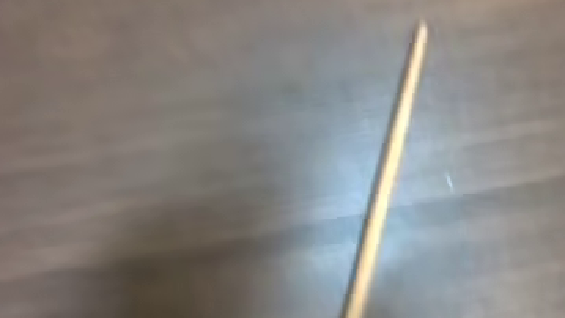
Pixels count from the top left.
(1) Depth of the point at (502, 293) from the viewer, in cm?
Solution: 21.2 centimetres.
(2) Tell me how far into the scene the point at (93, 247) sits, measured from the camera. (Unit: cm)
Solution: 21.8 centimetres.
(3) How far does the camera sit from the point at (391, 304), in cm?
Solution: 21.3 centimetres.
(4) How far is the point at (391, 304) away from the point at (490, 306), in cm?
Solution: 4.5 centimetres.
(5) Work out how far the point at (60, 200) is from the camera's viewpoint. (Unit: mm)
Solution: 221 millimetres.
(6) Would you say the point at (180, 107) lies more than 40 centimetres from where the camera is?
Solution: No.
